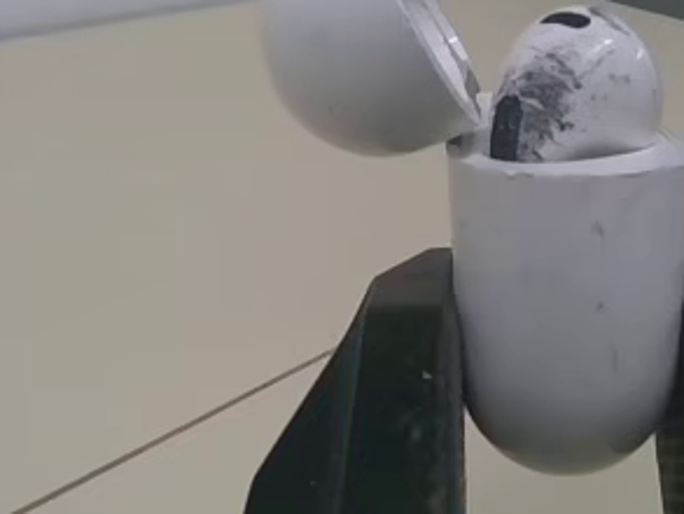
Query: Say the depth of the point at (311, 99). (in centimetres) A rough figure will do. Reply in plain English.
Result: In camera coordinates, the point at (311, 99) has a depth of 8 cm.
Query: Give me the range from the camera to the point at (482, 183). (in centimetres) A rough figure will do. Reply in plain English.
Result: The point at (482, 183) appears at a camera distance of 7 cm.
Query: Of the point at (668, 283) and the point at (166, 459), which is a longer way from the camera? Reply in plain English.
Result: Depth comparison of the point at (668, 283) and the point at (166, 459): the farther is the point at (166, 459).
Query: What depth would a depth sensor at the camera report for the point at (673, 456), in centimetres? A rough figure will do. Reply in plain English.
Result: The point at (673, 456) has a depth from the camera of 8 cm.
